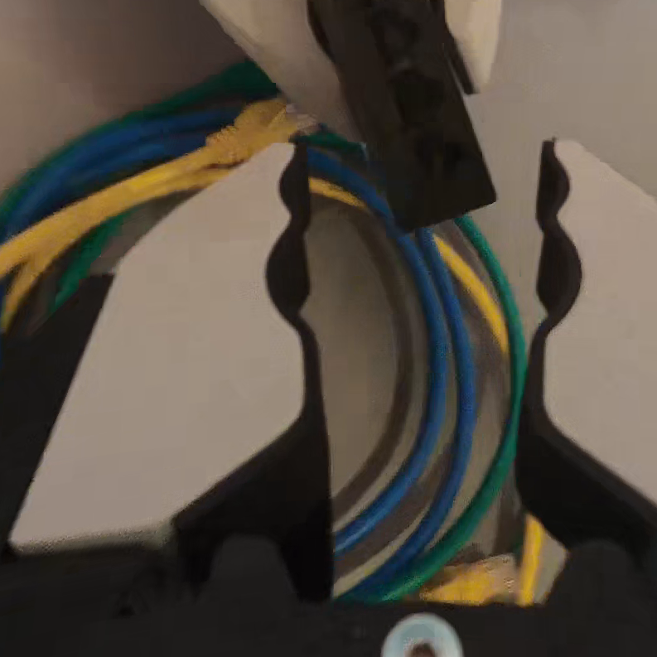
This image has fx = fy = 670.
Looking at the surface at <185, 354> and the surface at <456, 3>, the one further back is the surface at <456, 3>.
From the camera's viewpoint, the closer of the surface at <531, 36> and the surface at <90, 270> is the surface at <90, 270>.
Looking through the camera, the surface at <60, 117> is about 222 millimetres away.
